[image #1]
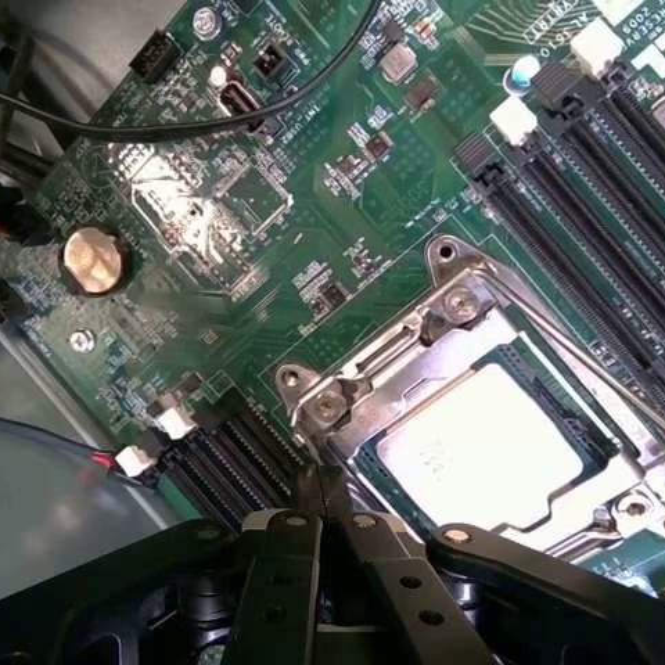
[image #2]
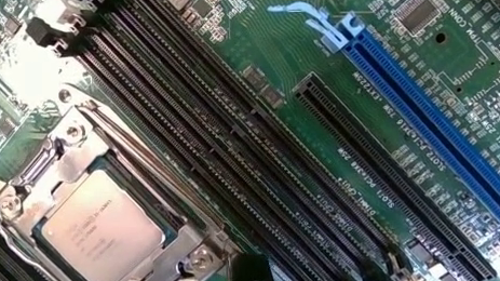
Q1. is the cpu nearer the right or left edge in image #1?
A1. right

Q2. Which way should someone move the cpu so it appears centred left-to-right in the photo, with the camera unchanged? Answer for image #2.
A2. right

